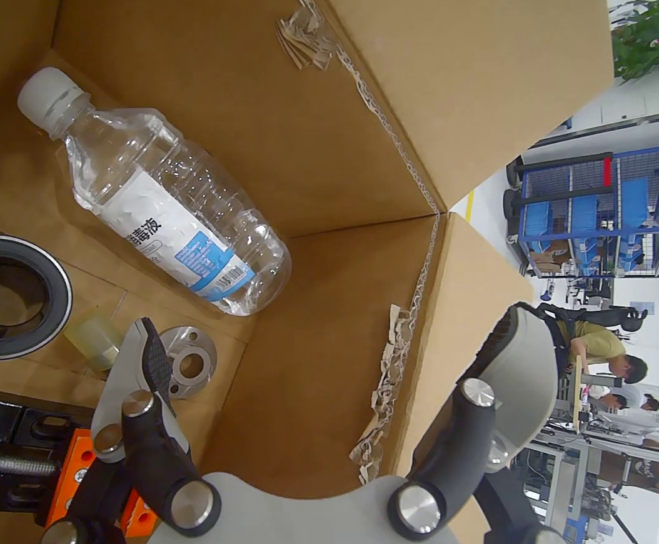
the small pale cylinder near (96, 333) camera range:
18 cm
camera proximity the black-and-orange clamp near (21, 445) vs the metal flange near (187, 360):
the black-and-orange clamp
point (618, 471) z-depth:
268 cm
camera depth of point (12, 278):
16 cm
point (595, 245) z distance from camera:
323 cm
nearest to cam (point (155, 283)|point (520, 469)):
point (155, 283)
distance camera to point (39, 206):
17 cm
